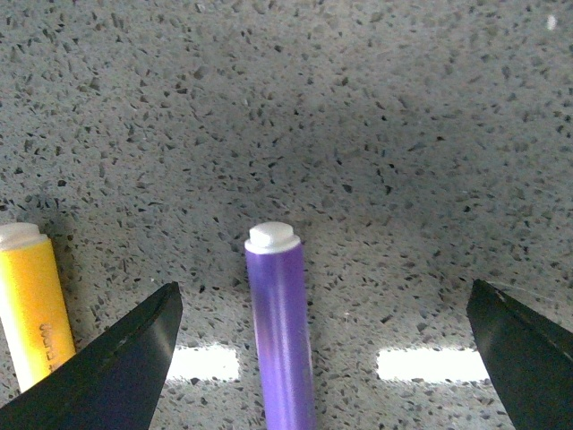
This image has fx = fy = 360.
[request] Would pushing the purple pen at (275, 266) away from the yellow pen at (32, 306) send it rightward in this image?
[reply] Yes.
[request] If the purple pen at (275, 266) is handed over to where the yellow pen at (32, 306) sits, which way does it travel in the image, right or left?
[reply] Left.
